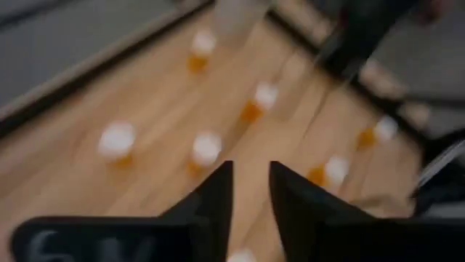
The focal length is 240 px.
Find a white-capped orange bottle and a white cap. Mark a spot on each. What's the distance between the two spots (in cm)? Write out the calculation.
White-capped orange bottle: at (260, 104), depth ≈ 46.9 cm
White cap: at (118, 135), depth ≈ 33.5 cm
Difference in the image plane ≈ 22.6 cm
Depth difference = 46.9 − 33.5 = 13.4 cm
Straight-line distance = √(difference in the image plane² + depth difference²) = √(22.6² + 13.4²) = 26.3 cm
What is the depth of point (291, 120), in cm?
55.0
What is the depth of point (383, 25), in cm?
51.3
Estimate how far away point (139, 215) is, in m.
0.36
